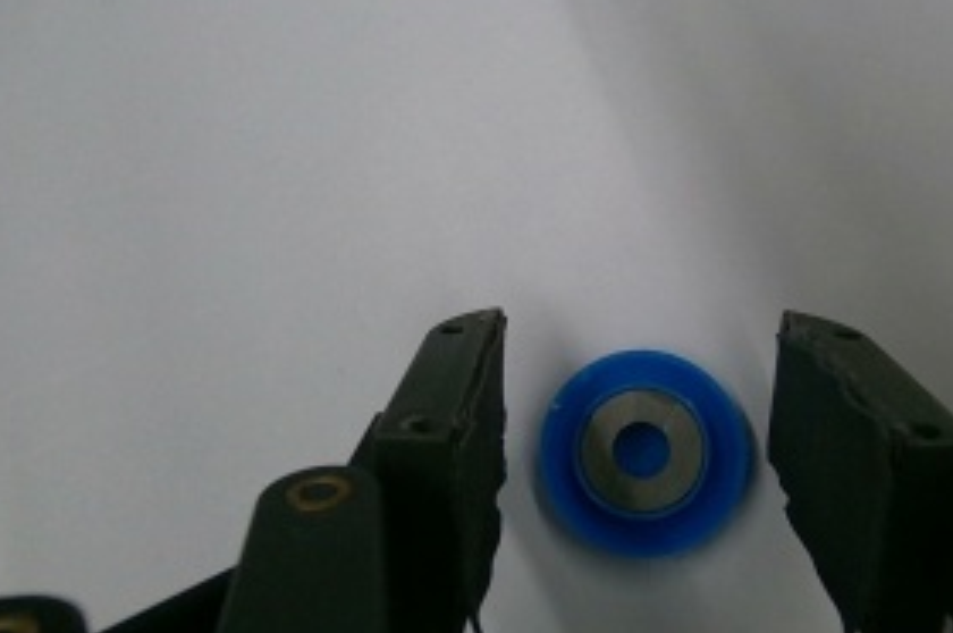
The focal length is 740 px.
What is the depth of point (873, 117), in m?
0.126
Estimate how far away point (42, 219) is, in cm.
13.1
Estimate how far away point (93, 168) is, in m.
0.133
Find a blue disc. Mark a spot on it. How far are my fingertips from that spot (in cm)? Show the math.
Where the fingertips would meet: pixel (625, 356), depth ≈ 11.2 cm
Blue disc: pixel (644, 444), depth ≈ 10.7 cm
Ahead = object depth − fingertip depth = 10.7 − 11.2 = -0.5 cm
Right of the fingertips ≈ 0.2 cm
Down from the fingertips ≈ 1.2 cm
Distance = √(ahead² + right² + down²) = √((-0.5)² + 0.2² + 1.2²) = 1.3 cm
